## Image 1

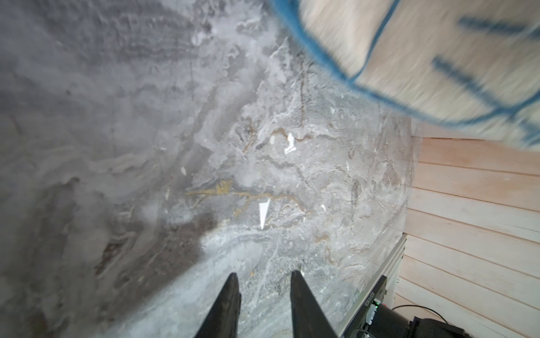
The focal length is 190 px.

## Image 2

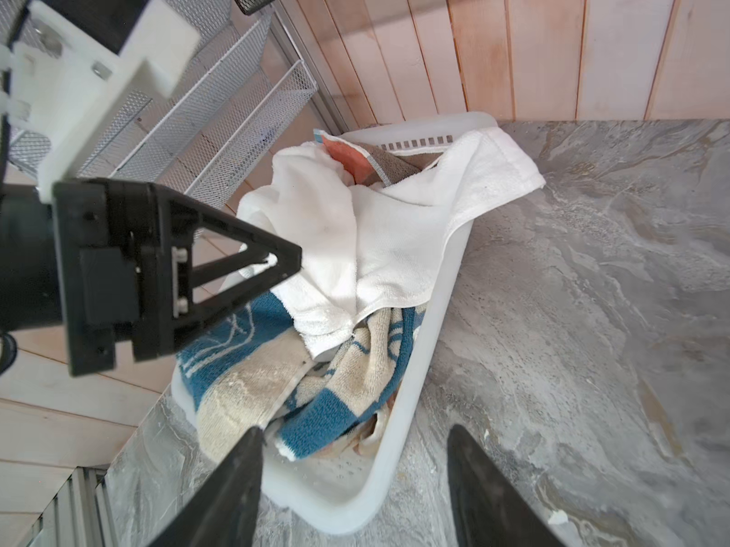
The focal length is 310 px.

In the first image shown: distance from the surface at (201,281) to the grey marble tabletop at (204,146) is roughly 3 inches
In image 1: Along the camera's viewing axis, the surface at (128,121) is 3 inches out.
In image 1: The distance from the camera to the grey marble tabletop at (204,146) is 4 inches.
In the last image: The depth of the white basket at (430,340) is 8 inches.
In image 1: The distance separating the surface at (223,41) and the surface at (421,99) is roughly 5 inches.
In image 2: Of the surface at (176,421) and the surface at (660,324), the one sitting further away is the surface at (176,421).
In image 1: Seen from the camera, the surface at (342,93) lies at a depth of 7 inches.
